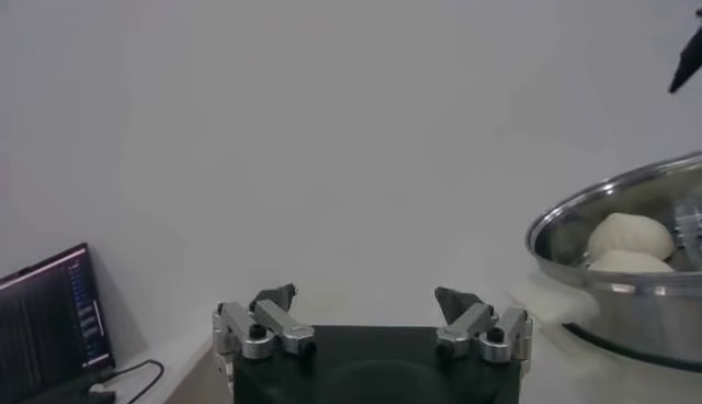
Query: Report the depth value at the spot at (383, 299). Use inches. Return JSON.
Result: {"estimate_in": 28}
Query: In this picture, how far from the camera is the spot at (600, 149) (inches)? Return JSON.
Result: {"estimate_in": 25}
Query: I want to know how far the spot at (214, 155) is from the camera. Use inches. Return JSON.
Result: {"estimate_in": 27}
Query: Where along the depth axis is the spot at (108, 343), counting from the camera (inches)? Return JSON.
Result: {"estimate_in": 27}
